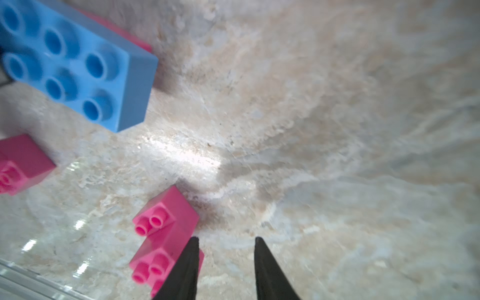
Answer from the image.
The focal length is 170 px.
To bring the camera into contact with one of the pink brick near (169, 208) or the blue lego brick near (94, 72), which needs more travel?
the pink brick
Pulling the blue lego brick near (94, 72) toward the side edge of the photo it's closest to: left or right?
left
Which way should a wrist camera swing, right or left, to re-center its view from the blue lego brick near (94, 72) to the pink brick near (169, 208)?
right
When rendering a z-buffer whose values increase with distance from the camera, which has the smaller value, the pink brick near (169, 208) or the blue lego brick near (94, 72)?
the blue lego brick
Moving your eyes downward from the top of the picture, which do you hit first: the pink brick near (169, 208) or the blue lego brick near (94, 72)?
the blue lego brick
